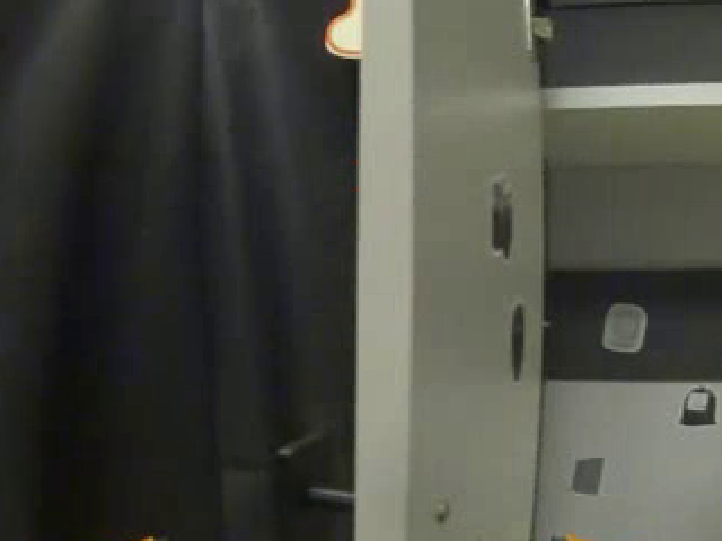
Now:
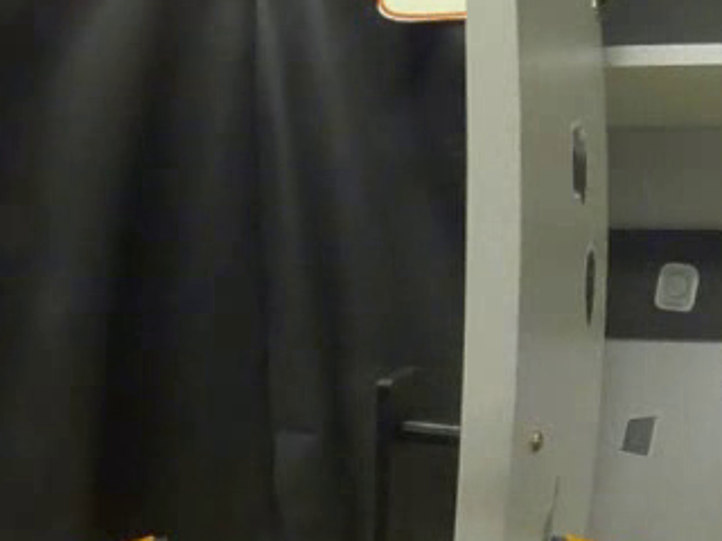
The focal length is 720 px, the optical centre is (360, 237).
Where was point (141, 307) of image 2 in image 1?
[82, 346]
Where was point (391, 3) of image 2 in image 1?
[338, 39]
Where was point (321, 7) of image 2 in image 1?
[270, 44]
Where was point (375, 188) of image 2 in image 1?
[321, 225]
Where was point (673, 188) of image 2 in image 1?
[620, 228]
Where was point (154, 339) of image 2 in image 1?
[96, 377]
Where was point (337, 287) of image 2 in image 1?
[282, 324]
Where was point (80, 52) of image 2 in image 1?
[21, 88]
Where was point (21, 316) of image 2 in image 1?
out of view
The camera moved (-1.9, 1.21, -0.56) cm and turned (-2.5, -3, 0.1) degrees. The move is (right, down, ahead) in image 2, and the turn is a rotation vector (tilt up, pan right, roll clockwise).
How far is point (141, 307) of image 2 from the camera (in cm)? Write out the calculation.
In image 1: (82, 346)
Lens distortion: too large to triangulate
Depth ≈ 62.5 cm
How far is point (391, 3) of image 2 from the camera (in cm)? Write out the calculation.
In image 1: (338, 39)
Lens distortion: too large to triangulate
Depth ≈ 74.0 cm
